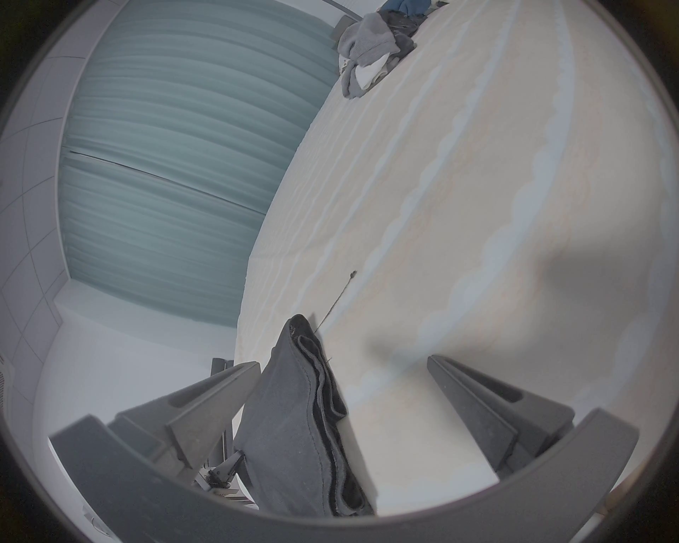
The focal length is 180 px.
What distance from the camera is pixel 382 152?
0.18 meters

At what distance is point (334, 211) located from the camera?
0.24 meters

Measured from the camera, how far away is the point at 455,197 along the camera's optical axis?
99 mm

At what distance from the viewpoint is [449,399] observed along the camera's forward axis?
0.217ft

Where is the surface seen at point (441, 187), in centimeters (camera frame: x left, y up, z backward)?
(-7.0, 5.9, -10.9)

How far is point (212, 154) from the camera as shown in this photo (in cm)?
108.3

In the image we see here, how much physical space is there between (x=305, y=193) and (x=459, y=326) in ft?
1.38

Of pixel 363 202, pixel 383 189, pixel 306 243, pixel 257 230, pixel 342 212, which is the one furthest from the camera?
pixel 257 230

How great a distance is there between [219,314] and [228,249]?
3.093 feet

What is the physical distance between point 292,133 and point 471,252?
1.60 m

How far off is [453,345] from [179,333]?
264.5cm

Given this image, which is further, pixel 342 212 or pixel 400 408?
pixel 342 212

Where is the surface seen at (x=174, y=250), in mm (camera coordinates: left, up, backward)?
(1588, 214, -1384)

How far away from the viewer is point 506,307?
6.4cm

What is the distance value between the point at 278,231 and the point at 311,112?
124.5cm

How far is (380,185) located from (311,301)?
154 mm

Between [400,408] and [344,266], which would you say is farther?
[344,266]

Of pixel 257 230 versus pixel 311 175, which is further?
pixel 257 230

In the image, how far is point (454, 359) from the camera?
0.252ft

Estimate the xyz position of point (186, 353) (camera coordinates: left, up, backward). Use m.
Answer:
(1.764, -0.936, -1.630)

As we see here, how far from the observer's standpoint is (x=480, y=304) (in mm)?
75

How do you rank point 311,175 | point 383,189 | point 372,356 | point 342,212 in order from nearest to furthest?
point 372,356, point 383,189, point 342,212, point 311,175

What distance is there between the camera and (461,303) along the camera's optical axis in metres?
0.08
